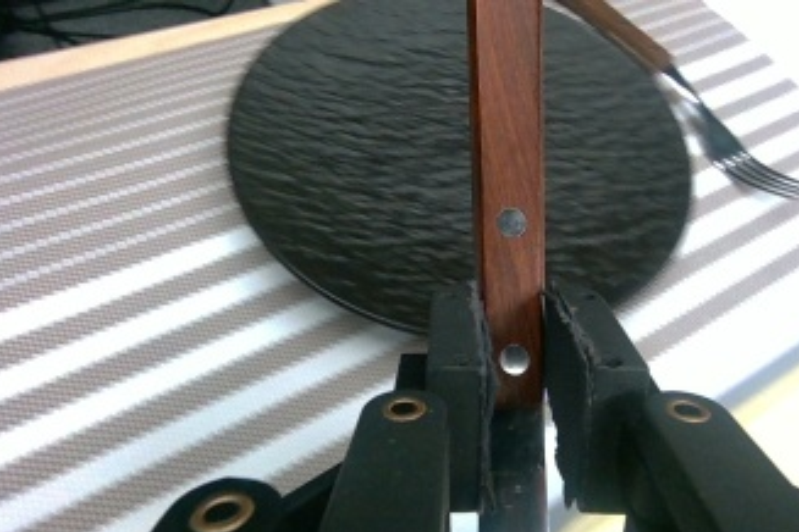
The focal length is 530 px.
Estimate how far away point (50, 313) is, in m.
0.196
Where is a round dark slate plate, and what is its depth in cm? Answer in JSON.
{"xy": [350, 123], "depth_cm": 24.5}
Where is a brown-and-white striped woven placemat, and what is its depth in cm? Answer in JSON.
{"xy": [160, 372], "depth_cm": 19.2}
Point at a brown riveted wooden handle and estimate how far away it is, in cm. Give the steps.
Pixel: (499, 135)
Endpoints: (474, 204), (543, 203)
Span in the image = sqrt((543 - 474)^2 + (204 - 203)^2) = 69 px
Physical span ≈ 1.2 cm
Depth = focal length * physical span / span in the image = 530 * 1.2 / 69 = 9.2 cm
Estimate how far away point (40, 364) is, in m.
0.188
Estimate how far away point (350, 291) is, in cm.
19.3
